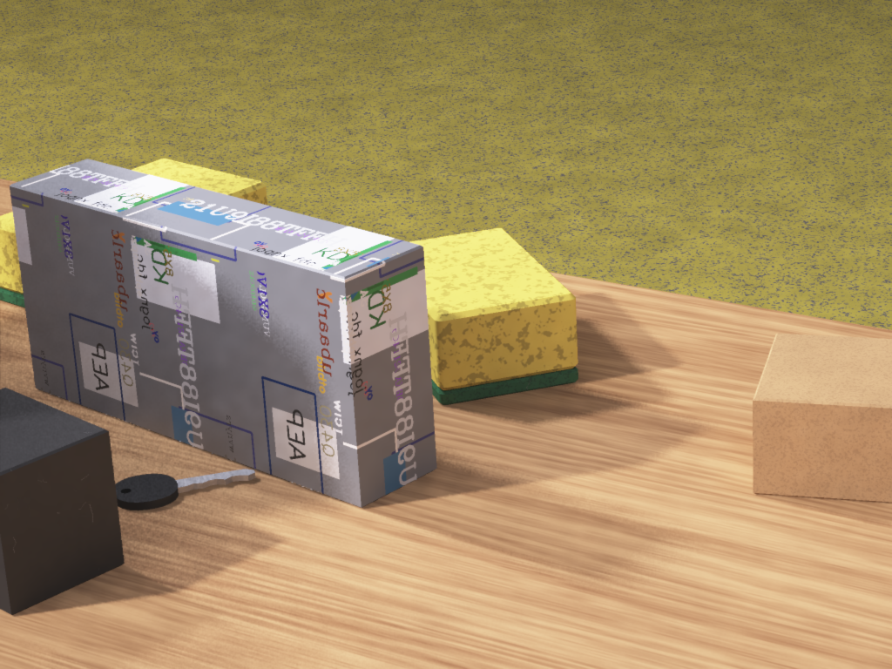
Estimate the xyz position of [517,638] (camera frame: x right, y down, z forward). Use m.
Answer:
(0.023, 0.098, 0.747)

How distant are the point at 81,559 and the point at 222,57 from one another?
3.048m

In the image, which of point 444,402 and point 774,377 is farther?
point 444,402

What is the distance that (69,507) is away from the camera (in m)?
0.786

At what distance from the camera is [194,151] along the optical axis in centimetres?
330.8

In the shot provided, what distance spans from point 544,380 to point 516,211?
206.4 cm

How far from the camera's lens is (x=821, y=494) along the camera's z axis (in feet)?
2.717

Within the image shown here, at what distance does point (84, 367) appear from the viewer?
3.059ft

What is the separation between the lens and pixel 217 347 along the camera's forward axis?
0.869 m

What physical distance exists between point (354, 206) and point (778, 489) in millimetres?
2236

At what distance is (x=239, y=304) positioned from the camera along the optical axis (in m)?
0.852

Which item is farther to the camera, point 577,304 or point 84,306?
point 577,304

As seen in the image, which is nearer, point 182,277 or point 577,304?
point 182,277

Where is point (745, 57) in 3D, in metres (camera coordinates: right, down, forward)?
(0.469, -0.435, 3.619)

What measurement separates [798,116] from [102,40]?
1.266m

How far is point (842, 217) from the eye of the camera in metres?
2.901

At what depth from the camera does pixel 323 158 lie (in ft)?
10.635

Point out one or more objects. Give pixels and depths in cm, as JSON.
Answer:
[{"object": "key", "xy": [168, 488], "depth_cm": 85.8}]
